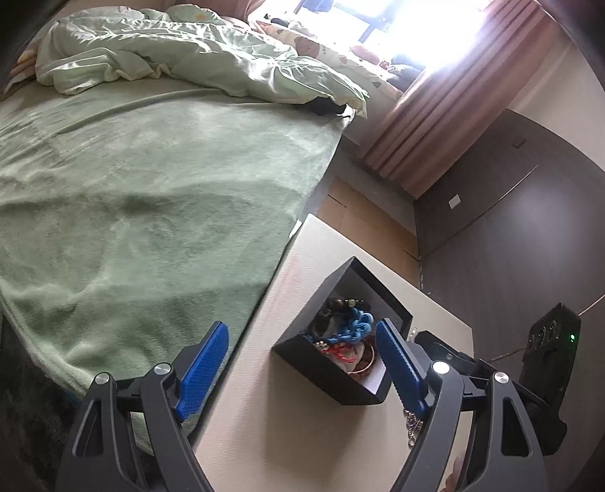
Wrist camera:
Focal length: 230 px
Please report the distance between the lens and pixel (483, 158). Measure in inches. 41.2 in, roughly.
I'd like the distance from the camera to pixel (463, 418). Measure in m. That's 0.267 m.
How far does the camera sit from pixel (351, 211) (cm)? I'd estimate 122.8 cm.
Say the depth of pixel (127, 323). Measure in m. It's roughly 0.155 m from the lens.
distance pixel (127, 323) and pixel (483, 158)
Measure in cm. Straight line: 174.0 cm.
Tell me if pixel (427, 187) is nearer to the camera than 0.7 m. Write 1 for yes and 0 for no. 0
